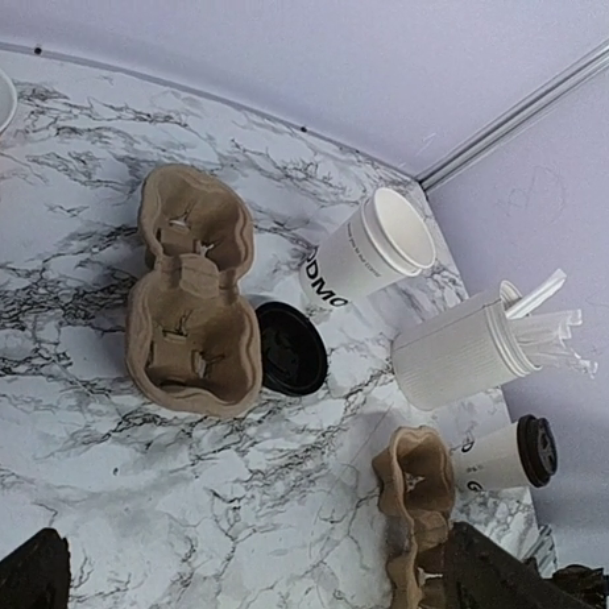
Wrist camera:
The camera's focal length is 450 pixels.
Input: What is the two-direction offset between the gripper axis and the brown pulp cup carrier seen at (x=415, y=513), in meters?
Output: Right: 0.159m, down: 0.240m.
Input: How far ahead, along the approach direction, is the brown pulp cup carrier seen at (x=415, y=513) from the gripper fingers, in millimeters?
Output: 214mm.
